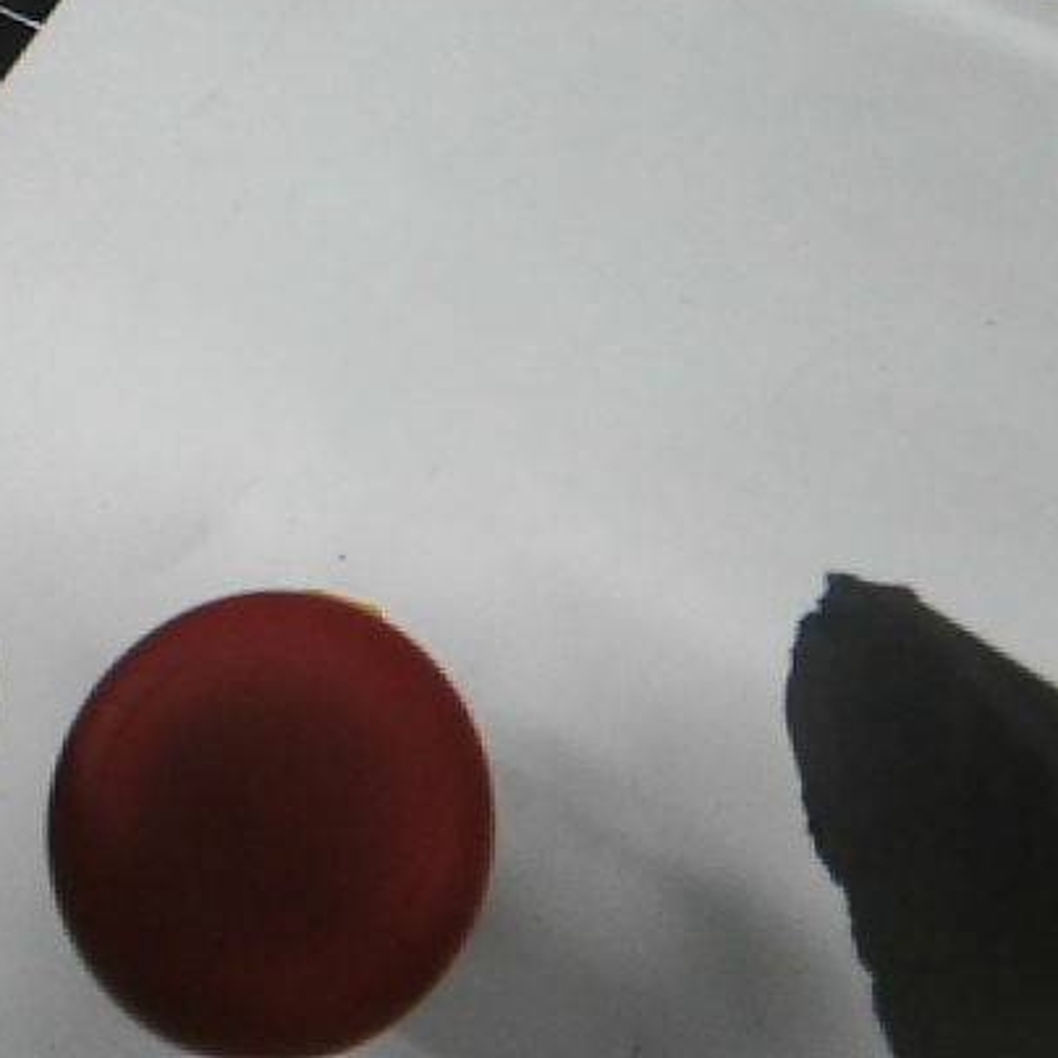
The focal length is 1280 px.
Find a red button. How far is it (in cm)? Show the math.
Position in the image: (276, 820)
Edges: (51, 824), (491, 824)
Apparent size = 491 - 51 = 440 px
Actual size ~ 3.8 cm
Depth = focal length * actual size / apparent size = 1280 * 3.8 / 440 = 11.1 cm
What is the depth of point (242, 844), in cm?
10.8
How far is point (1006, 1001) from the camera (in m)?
0.08
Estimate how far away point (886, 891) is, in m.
0.10
